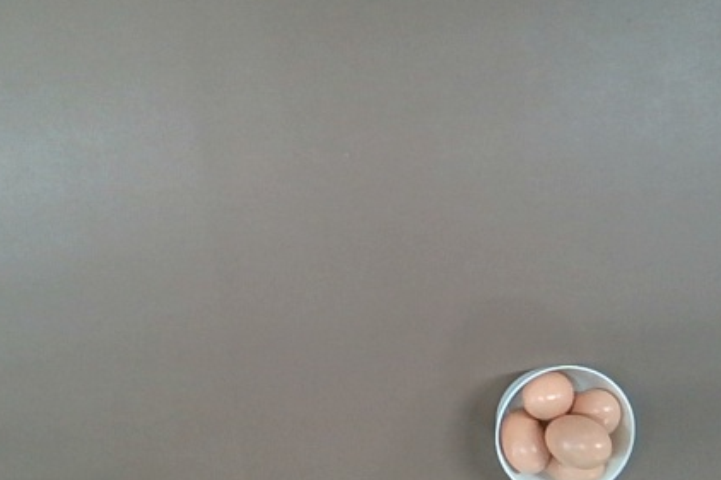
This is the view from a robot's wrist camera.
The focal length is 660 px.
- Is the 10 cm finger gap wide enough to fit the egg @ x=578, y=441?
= yes
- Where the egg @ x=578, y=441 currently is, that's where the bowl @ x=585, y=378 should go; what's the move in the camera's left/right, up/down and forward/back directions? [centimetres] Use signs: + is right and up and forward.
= [-1.9, -4.6, -3.8]
